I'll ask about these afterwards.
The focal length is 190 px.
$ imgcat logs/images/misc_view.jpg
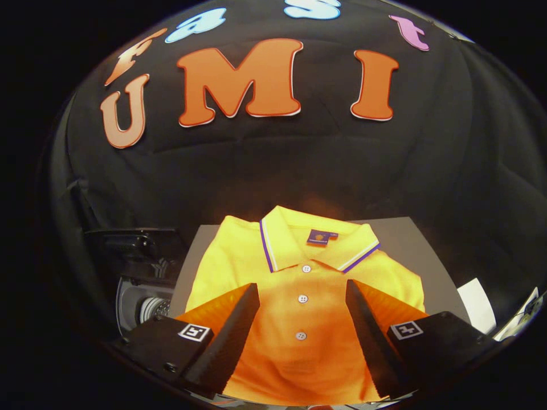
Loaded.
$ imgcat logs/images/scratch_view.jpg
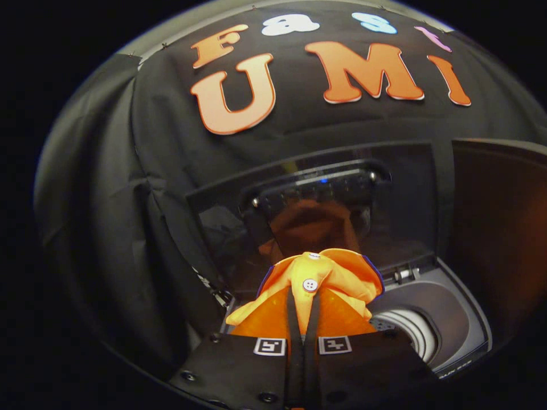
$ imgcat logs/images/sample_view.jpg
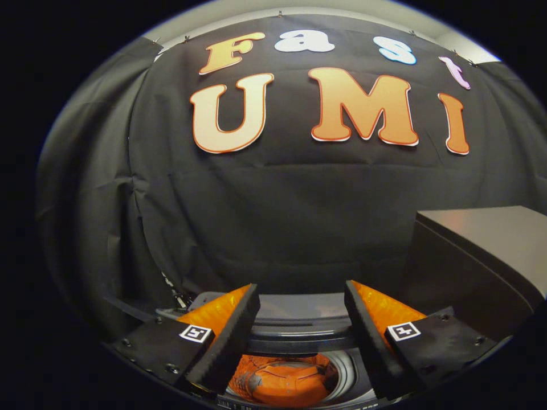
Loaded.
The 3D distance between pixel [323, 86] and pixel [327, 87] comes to 0.5in.
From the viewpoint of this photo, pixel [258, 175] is 23.0in away.
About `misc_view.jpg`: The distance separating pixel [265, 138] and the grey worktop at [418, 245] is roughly 20.5in.
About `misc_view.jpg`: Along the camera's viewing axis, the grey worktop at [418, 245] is 9.3in out.
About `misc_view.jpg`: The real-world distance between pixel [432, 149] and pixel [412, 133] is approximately 5.9in.
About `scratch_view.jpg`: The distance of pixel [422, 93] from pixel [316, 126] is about 17.5in.
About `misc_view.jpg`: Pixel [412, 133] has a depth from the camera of 20.3in.
